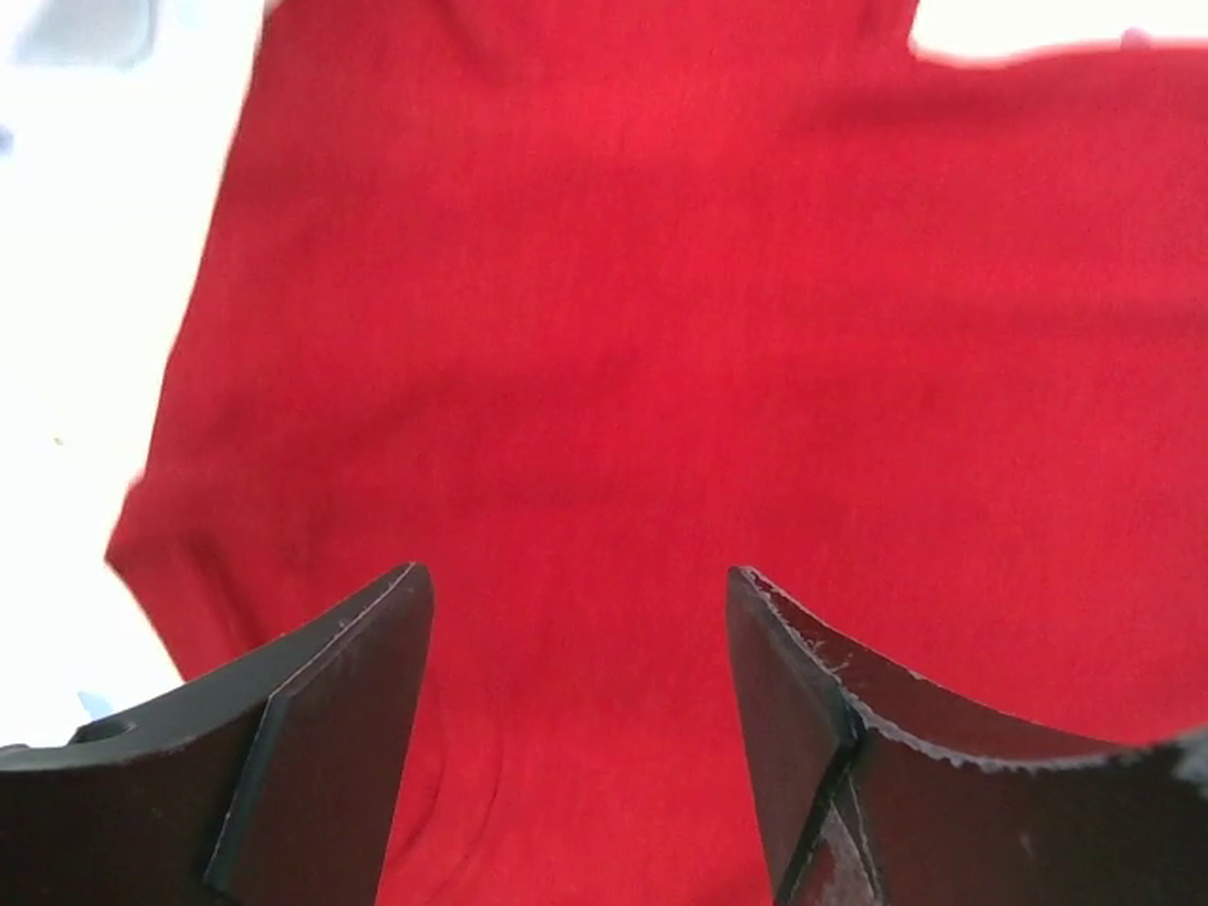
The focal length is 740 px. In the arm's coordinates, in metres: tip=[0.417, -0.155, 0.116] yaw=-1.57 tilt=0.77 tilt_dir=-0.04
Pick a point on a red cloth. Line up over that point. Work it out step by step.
Red cloth: pixel (597, 302)
Where the gripper would land: (573, 509)
Error right in the picture: about 0.007 m
Error up in the picture: about 0.069 m
Picture right, in the arm's axes = (cos(yaw), sin(yaw)) = (cos(-1.57), sin(-1.57)) = (0.001, -1.000)
Picture up, in the arm's axes = (-sin(yaw), cos(yaw)) = (1.000, 0.001)
Move = error right * picture right + error up * picture up = 0.007 * (0.001, -1.000) + 0.069 * (1.000, 0.001) = (0.069, -0.007) m
New position = tip + move = (0.417, -0.155) + (0.069, -0.007) = (0.486, -0.162) m
Length of the move = sqrt(0.069^2 + (-0.007)^2) = 0.069 m
Lined up before moving (within 0.02 m)? 0.069 >= 0.02, so no
